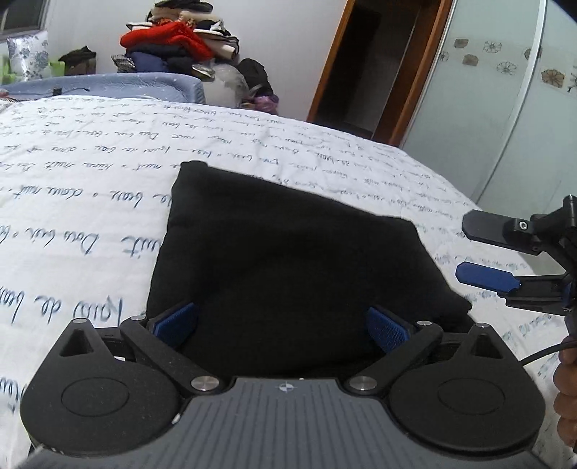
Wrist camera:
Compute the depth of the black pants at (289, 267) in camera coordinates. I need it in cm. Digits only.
19.2
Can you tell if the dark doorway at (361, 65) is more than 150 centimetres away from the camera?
yes
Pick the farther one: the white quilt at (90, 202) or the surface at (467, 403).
white quilt at (90, 202)
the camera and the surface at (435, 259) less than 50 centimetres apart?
yes
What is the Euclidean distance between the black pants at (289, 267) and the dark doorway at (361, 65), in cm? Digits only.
408.9
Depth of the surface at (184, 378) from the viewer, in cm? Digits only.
6.2
